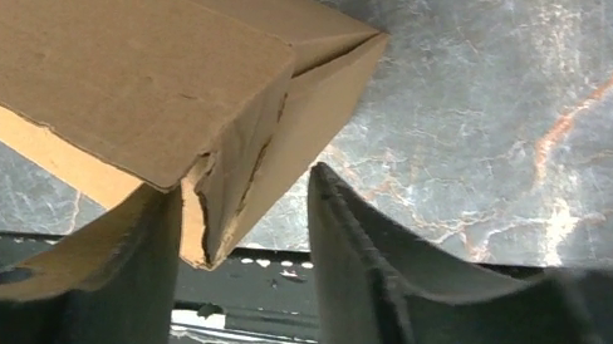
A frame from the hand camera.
end effector lateral offset to the box at (140, 63) - 25 millimetres to the left
the box at (140, 63) approach depth from the fingertips - 12 millimetres
